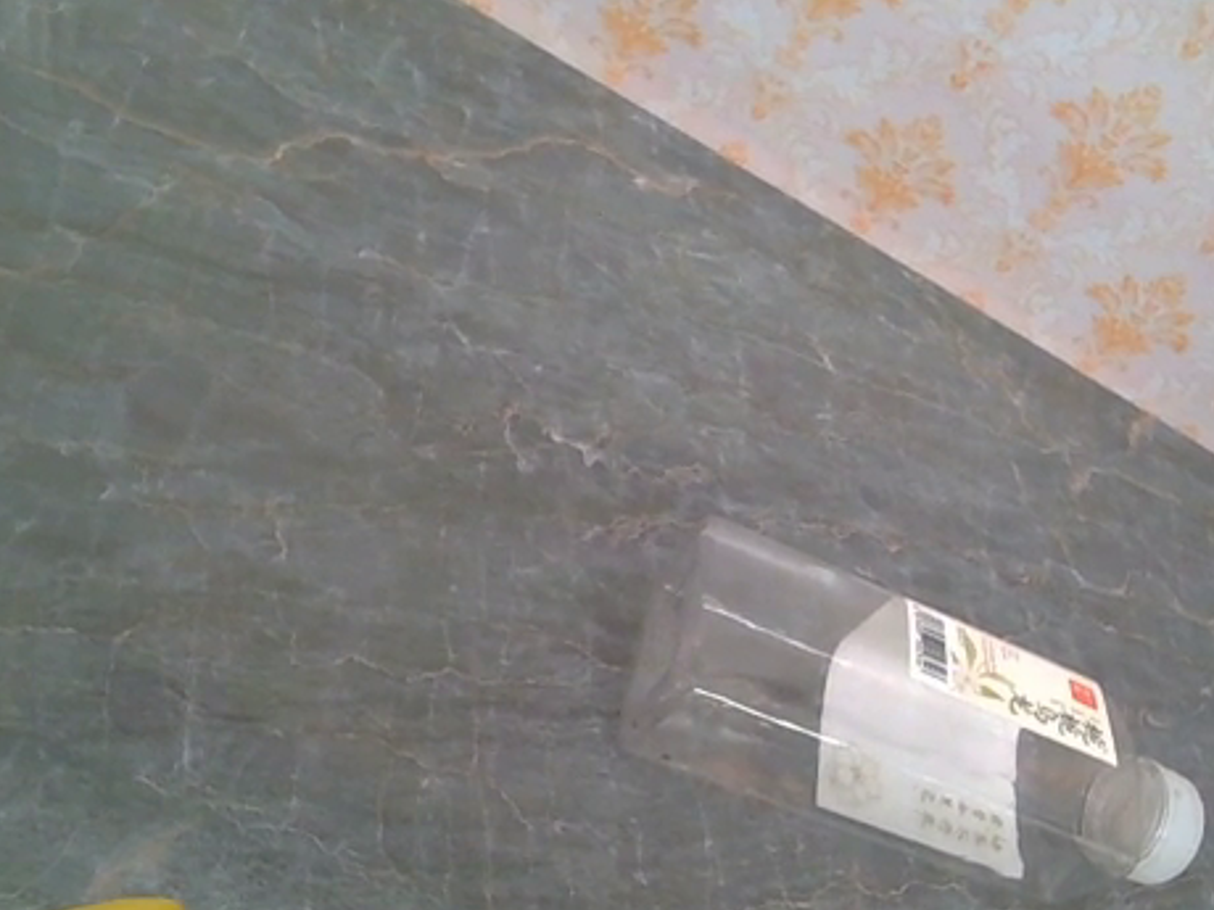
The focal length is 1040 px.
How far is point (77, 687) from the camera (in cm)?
25.7
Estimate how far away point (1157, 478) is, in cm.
51.8
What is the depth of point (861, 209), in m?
0.52
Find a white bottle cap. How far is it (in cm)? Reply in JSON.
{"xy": [1178, 837], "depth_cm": 33.5}
